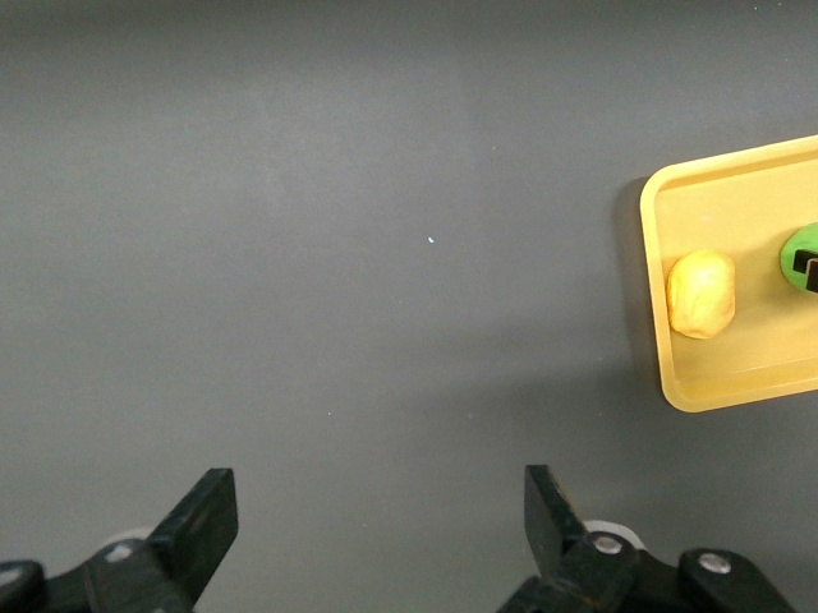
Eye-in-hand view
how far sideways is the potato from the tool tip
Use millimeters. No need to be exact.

My estimate is 296 millimeters to the right.

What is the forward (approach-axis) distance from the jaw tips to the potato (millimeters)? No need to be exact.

Around 328 millimeters to go.

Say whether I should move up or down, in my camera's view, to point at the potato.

Go up.

